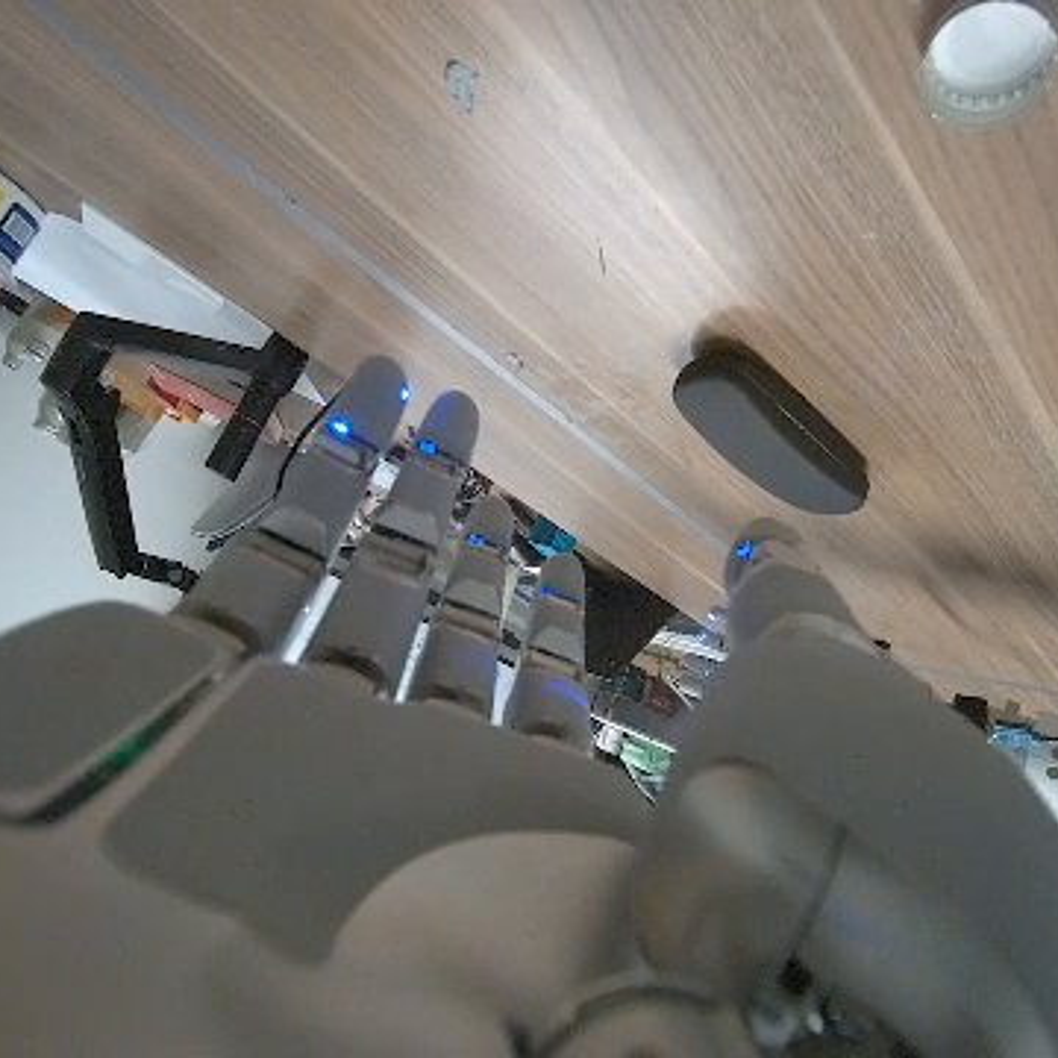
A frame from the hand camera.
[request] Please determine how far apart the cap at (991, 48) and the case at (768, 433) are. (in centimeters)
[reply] Going straight from the cap at (991, 48) to the case at (768, 433) covers 21.9 cm.
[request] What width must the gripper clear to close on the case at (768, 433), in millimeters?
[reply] To grasp the case at (768, 433), the gripper must open about 61 mm.
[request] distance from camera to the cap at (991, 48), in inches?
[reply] From the viewpoint of this photo, the cap at (991, 48) is 7.9 in away.
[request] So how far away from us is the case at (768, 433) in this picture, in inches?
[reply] The case at (768, 433) appears at a camera distance of 16.0 in.
